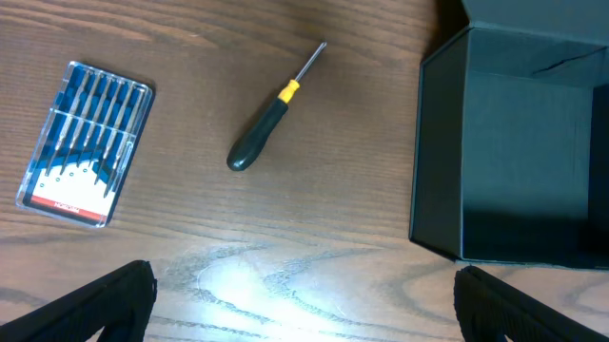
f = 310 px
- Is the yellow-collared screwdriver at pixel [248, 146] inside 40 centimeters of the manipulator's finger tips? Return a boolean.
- true
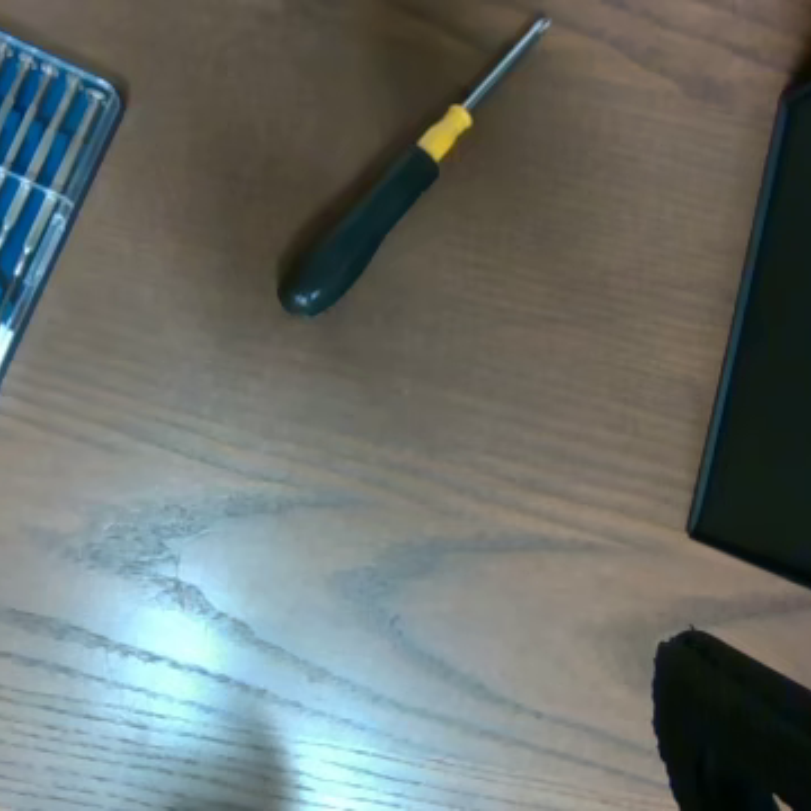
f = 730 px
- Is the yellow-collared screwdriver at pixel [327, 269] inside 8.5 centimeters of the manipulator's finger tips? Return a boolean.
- false
